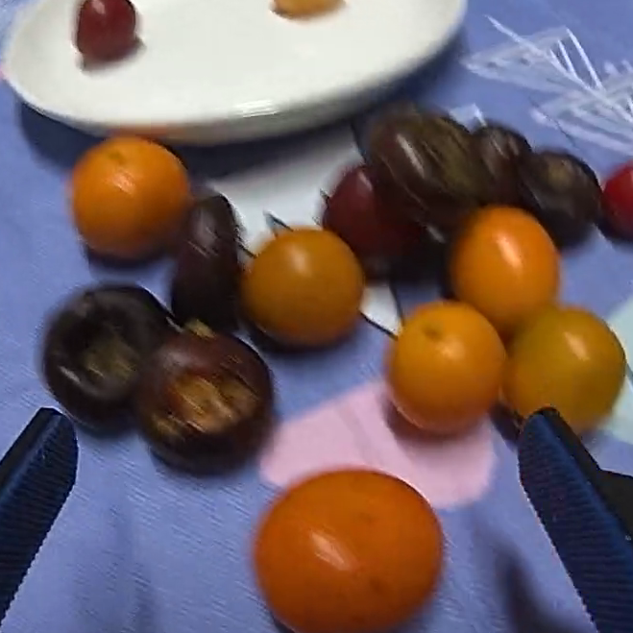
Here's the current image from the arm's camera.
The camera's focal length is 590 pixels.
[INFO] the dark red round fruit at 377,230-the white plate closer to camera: The dark red round fruit
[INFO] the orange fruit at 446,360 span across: 34 mm
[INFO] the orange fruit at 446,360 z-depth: 149 mm
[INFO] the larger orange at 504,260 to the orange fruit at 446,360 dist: 40 mm
